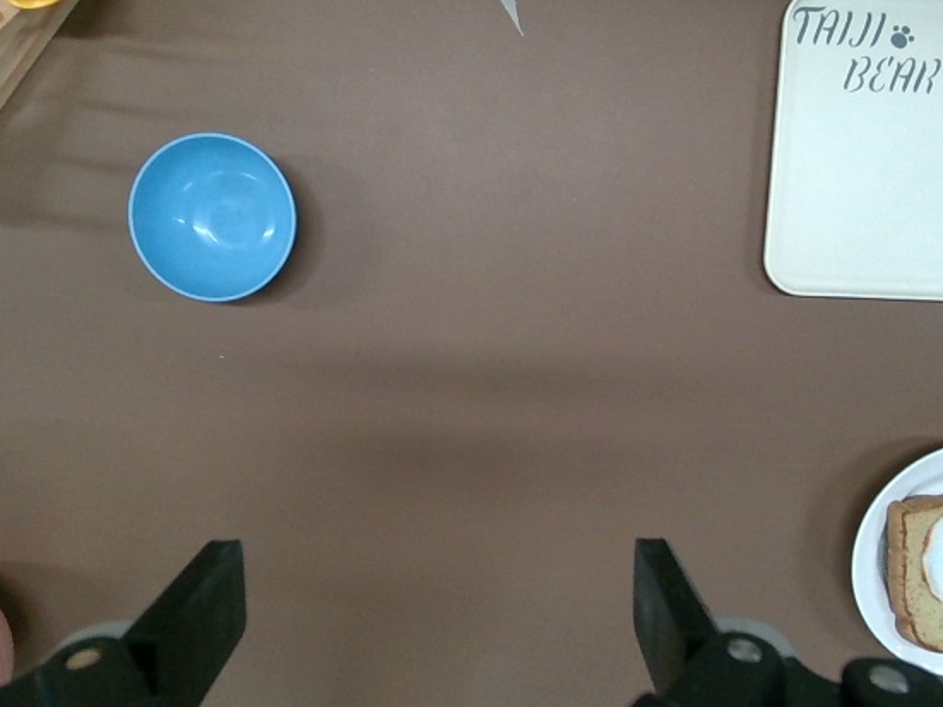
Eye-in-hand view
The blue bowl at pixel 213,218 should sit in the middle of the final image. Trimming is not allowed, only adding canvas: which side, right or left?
left
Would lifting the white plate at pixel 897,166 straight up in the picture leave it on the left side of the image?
no
